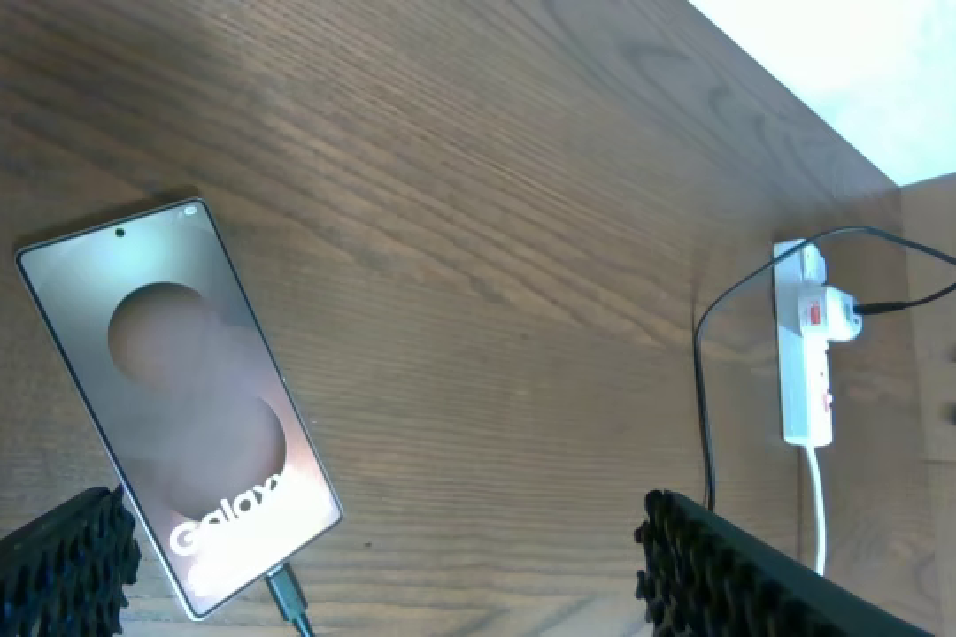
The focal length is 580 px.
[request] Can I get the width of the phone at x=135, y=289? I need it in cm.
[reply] 7.6 cm
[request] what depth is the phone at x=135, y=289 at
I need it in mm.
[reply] 234 mm
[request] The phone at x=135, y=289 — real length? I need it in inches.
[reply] 6.3 in
